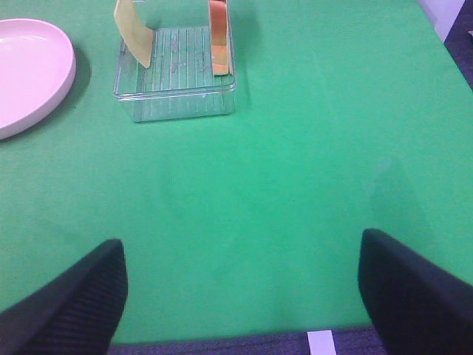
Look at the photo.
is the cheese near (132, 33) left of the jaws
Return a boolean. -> True
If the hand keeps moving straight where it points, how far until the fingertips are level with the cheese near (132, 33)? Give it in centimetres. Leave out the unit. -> 40
